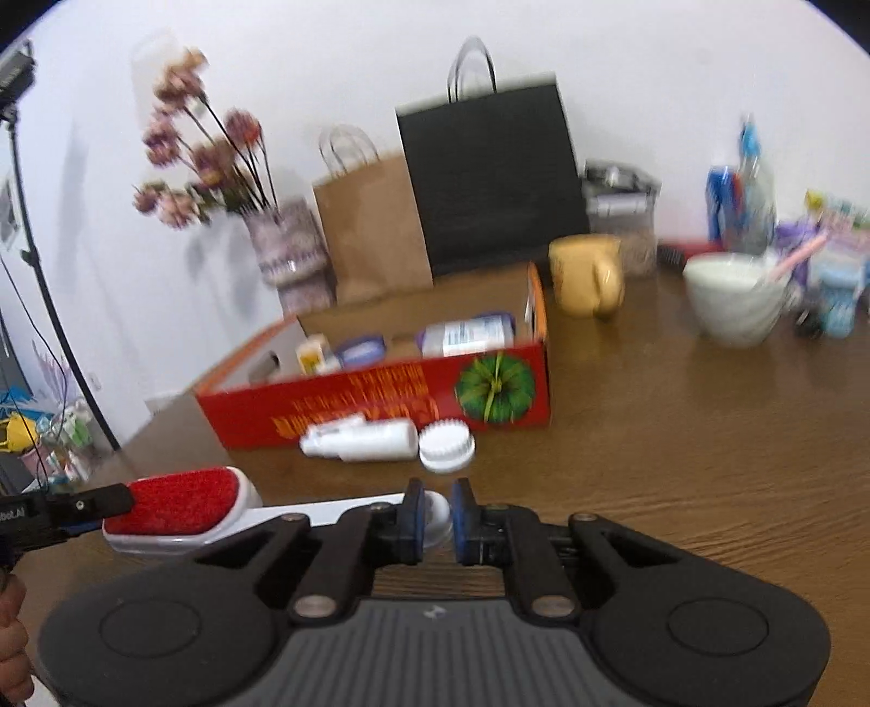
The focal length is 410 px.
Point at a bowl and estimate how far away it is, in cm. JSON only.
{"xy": [734, 299], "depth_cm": 29.3}
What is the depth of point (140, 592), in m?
0.049
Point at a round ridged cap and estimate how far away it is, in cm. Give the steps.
Pixel: (446, 444)
Opposite edges: (418, 447), (475, 447)
Apparent size = 475 - 418 = 57 px
Real size ≈ 4.1 cm
Depth = focal length × real size / apparent size = 410 × 4.1 / 57 = 29.5 cm
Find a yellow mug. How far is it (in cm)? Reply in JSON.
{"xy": [588, 275], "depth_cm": 45.1}
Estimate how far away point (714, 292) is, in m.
0.308
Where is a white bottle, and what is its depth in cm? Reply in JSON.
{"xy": [359, 438], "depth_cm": 30.4}
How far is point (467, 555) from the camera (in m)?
0.093
